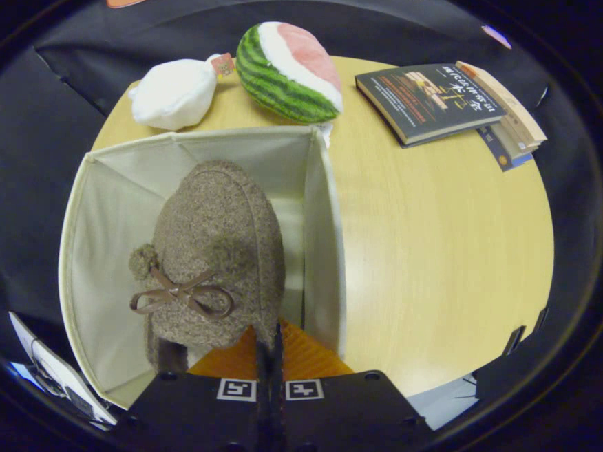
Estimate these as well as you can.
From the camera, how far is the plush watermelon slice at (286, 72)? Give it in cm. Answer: About 20.8 centimeters
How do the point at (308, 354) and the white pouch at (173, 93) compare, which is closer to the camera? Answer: The point at (308, 354)
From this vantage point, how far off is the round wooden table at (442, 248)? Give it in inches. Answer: About 10.9 inches
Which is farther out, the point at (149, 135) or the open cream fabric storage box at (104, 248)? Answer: The point at (149, 135)
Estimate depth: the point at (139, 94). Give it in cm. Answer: About 22.2 centimeters
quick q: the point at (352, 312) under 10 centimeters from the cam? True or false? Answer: False
